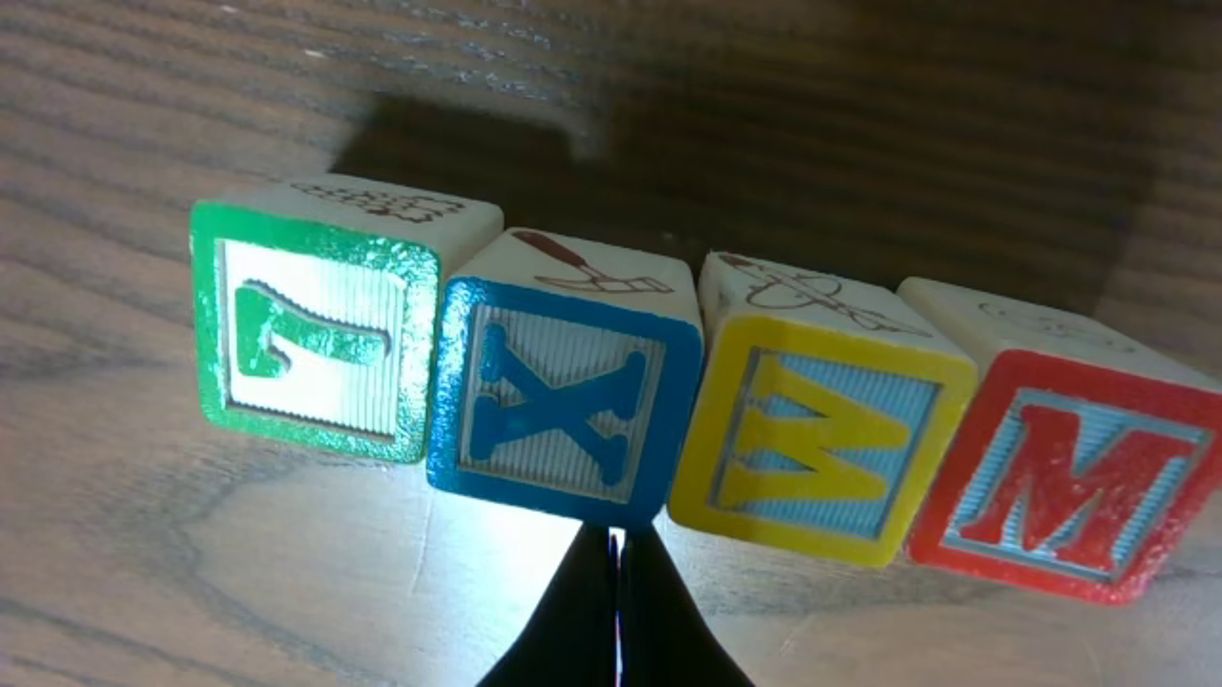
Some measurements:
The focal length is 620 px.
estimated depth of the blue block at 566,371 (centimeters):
7
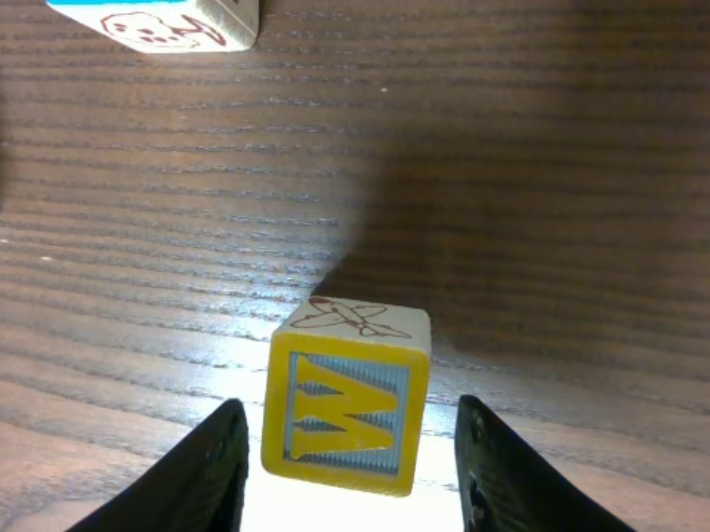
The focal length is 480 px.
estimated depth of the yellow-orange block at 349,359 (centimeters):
9
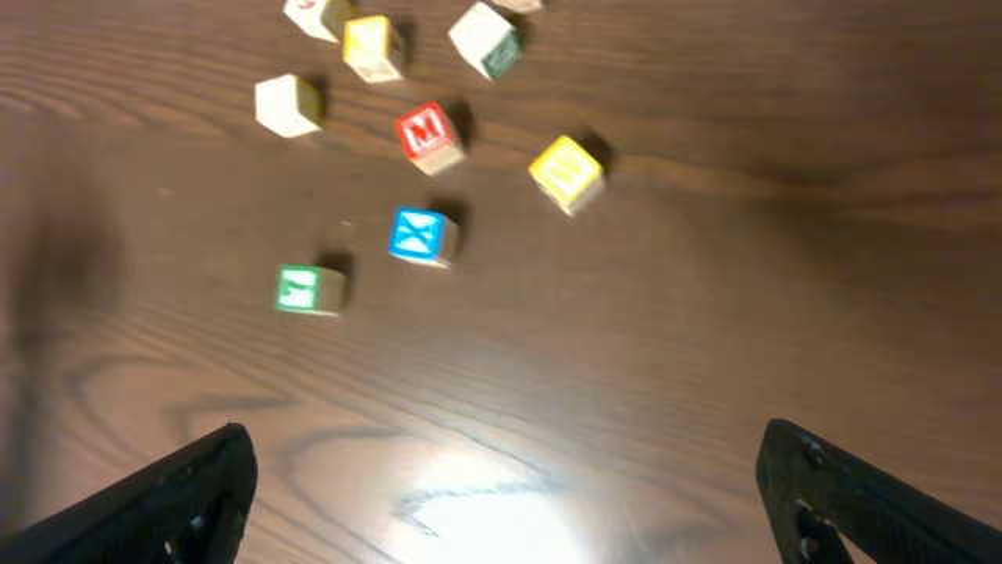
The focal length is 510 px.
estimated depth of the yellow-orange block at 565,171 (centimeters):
29
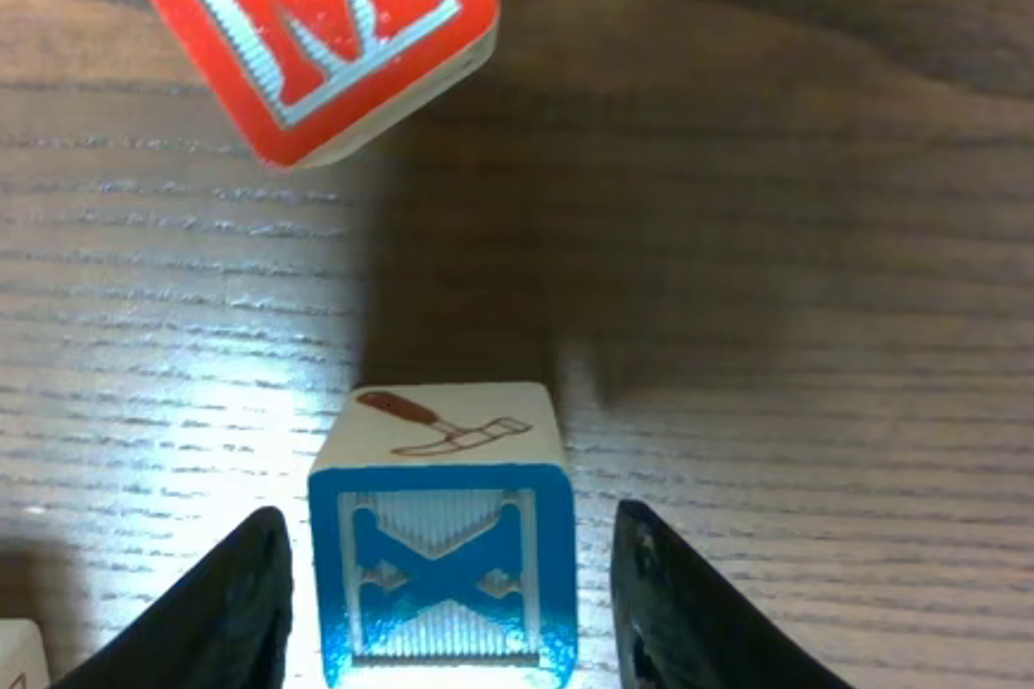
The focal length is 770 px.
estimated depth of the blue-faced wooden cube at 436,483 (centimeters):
8
